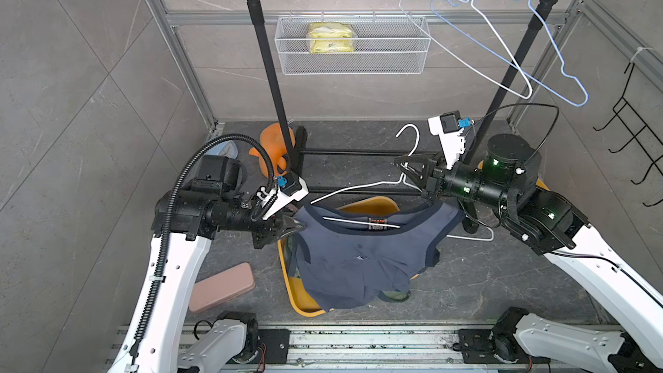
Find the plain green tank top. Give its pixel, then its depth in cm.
(396, 295), 76.5 cm
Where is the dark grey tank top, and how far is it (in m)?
(340, 259), 0.750 m
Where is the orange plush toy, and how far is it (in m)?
(271, 135), 1.074 m
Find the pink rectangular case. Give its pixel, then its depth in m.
(207, 292), 0.839 m
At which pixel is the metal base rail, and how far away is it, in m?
(319, 360), 0.746 m
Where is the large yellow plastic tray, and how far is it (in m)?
(303, 302), 0.815 m
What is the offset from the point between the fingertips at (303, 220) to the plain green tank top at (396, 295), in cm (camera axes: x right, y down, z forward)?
21.0, 20.7, 11.6
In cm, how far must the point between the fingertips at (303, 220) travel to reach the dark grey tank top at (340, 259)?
17.1
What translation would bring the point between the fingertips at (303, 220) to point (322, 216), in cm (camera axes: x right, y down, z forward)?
3.8, -0.5, 1.2
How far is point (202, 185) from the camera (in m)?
0.509
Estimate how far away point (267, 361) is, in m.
0.728
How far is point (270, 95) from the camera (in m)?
0.802
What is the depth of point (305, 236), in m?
0.673
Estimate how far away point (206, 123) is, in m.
1.246
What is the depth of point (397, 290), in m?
0.734
